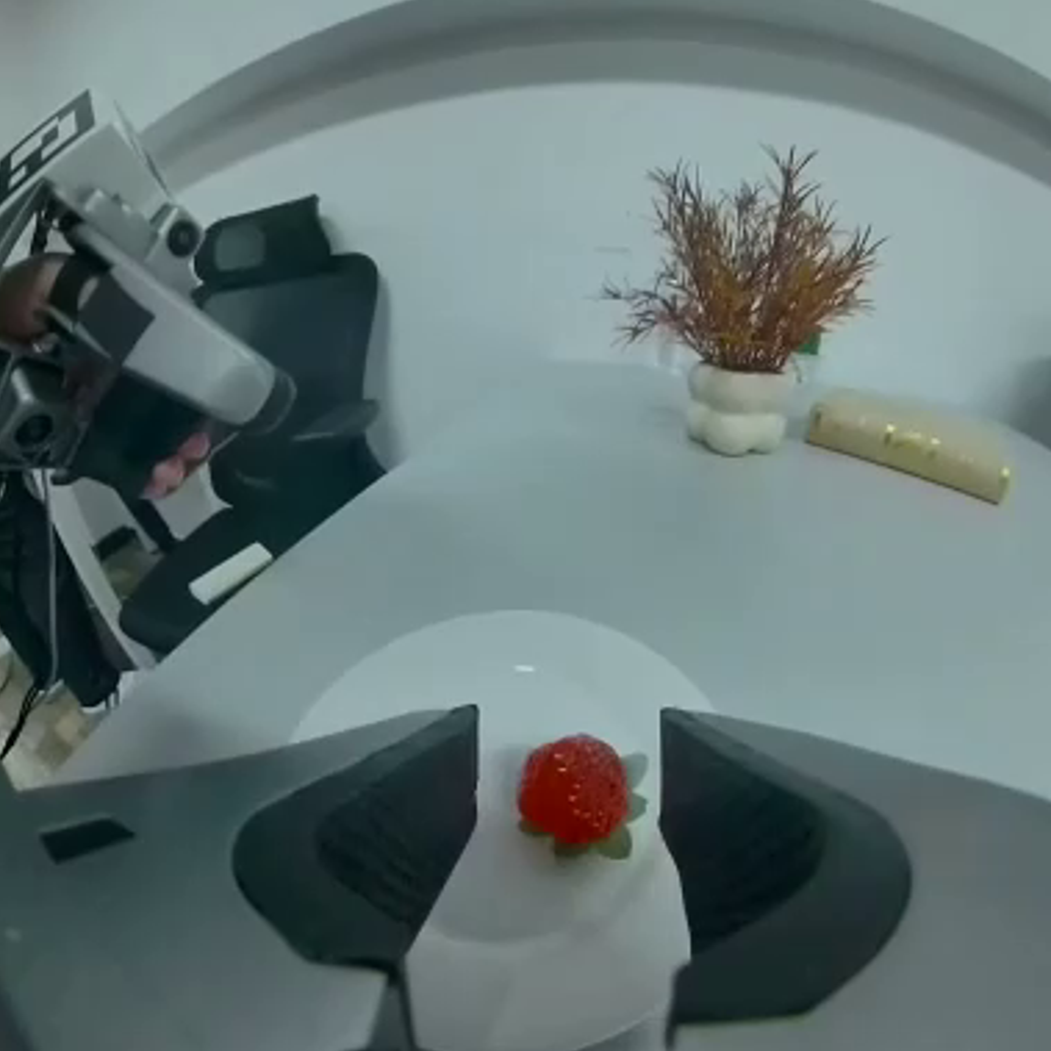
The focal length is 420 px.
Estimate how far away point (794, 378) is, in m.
0.37
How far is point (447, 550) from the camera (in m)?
0.25
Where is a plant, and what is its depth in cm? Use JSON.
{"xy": [761, 267], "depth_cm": 29.2}
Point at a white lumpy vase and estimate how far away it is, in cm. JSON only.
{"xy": [736, 411], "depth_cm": 37.2}
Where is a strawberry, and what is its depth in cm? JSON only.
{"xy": [594, 813], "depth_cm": 10.1}
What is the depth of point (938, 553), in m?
0.24
